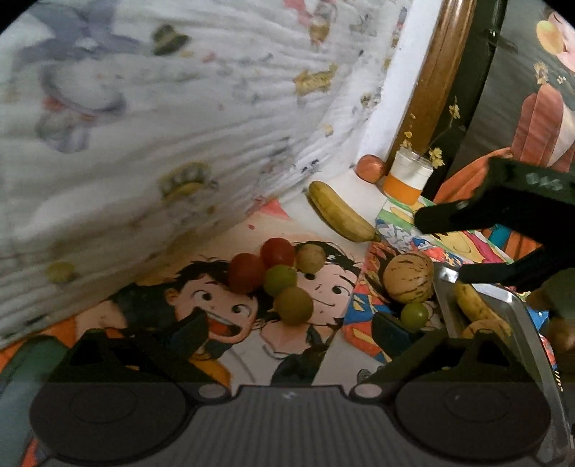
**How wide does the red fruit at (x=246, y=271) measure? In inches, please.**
about 1.1 inches

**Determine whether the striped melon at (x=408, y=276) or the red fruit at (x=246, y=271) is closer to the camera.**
the red fruit

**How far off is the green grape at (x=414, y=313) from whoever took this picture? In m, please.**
about 0.212 meters

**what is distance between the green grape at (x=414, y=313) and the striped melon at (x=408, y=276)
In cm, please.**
about 3.4 centimeters

